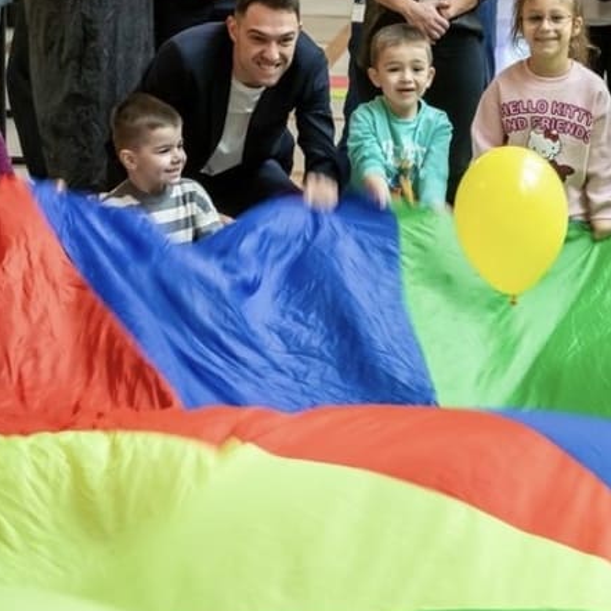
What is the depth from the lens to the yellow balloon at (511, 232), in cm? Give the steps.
Opposite edges: (510, 146), (511, 299)
Actual span across the view ~ 32.2 cm
Apparent span = sqrt((511 - 510)**2 + (299 - 146)**2) = 153 px
Focal length ~ 2070 px
Distance = focal length * actual span / apparent span = 2070 * 32.2 / 153 = 435.6 cm
